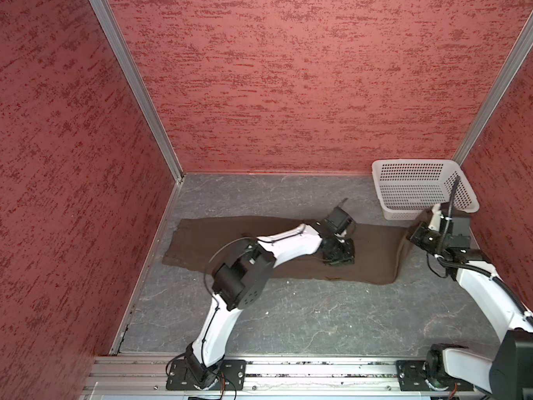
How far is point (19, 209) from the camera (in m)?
0.563
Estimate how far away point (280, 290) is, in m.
0.911
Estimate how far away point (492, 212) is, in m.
1.002
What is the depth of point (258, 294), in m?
0.576
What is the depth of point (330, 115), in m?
1.030
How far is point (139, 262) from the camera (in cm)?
100.2
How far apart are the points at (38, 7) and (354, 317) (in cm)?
108.1
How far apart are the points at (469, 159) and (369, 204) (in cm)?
44.7
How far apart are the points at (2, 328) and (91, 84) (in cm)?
59.7
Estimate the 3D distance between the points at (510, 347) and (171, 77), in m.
1.105
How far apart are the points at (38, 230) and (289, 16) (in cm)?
80.8
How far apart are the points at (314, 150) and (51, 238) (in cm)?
86.4
